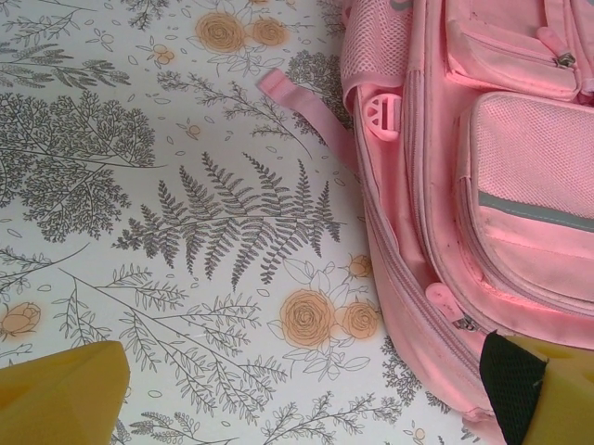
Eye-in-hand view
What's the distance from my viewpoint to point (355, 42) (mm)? 267 mm
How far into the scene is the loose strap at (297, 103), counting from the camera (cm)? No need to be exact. 29 cm
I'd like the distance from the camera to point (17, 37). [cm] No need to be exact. 25 cm
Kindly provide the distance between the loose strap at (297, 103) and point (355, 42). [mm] 63 mm
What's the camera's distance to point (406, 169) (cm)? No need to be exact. 24 cm
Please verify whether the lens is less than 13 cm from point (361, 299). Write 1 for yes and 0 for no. 0
